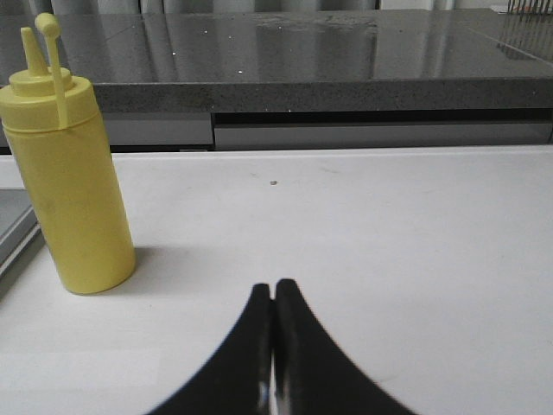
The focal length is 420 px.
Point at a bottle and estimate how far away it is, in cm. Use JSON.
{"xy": [53, 123], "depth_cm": 27.6}
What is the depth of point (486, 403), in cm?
26.3
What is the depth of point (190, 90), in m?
0.54
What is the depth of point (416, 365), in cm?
28.7
